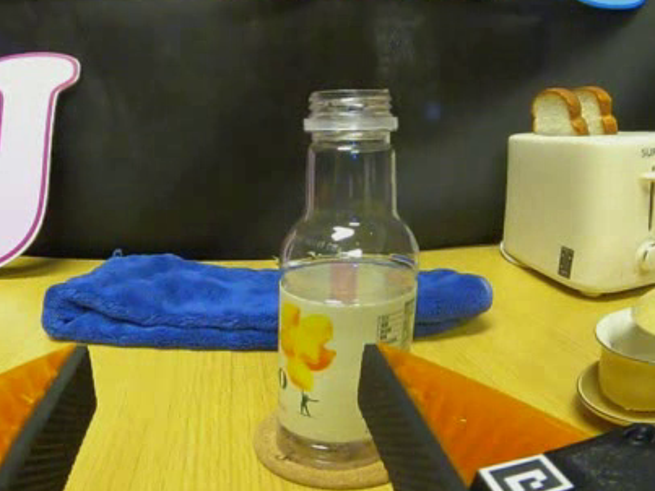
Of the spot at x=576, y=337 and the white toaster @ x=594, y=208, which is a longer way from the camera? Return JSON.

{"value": "white toaster @ x=594, y=208"}

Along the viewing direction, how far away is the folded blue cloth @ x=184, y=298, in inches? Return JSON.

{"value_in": 15.5}

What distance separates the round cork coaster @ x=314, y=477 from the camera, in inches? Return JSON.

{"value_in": 8.4}

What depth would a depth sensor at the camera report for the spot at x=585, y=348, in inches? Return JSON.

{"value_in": 13.4}

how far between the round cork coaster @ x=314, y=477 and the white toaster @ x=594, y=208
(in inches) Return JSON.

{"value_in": 13.4}

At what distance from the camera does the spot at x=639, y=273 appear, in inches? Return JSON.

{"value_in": 16.5}

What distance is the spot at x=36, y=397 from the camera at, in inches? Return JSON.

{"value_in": 4.3}

